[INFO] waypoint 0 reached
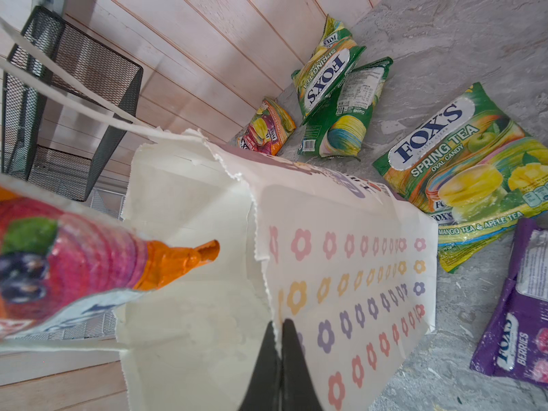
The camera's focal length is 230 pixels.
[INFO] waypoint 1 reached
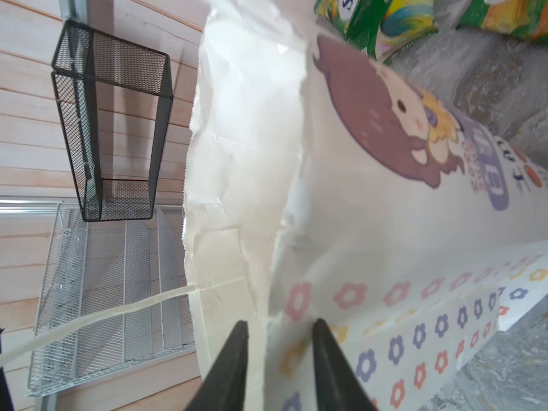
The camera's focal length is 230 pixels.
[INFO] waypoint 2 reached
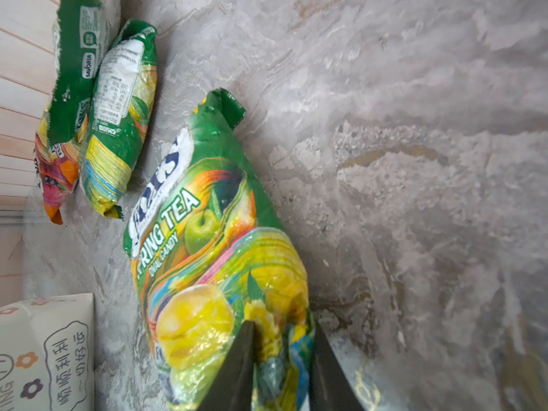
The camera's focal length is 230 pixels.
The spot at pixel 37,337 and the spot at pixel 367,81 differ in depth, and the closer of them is the spot at pixel 367,81.
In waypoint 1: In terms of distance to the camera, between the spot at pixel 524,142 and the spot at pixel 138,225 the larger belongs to the spot at pixel 138,225.
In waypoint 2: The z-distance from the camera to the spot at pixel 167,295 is 101 millimetres.
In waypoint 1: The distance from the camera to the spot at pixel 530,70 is 205 millimetres.
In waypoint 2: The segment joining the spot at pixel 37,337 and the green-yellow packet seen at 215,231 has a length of 259 millimetres.
